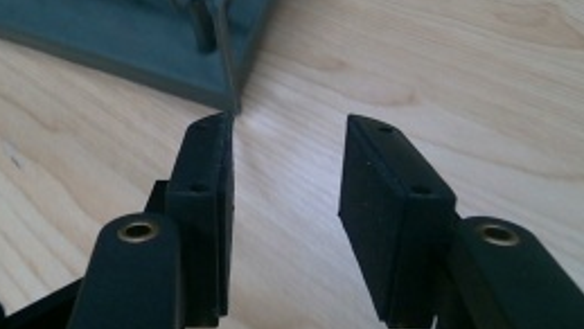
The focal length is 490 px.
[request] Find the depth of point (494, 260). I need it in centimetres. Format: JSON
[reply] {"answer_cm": 6.9}
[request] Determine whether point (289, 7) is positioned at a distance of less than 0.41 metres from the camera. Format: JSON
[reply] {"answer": true}
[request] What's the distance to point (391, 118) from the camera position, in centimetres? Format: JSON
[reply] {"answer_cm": 19.9}
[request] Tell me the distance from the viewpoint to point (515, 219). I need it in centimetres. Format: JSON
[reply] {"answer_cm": 17.5}
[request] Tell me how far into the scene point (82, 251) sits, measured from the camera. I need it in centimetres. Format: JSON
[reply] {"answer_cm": 17.8}
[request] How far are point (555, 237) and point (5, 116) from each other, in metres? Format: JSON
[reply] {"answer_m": 0.227}
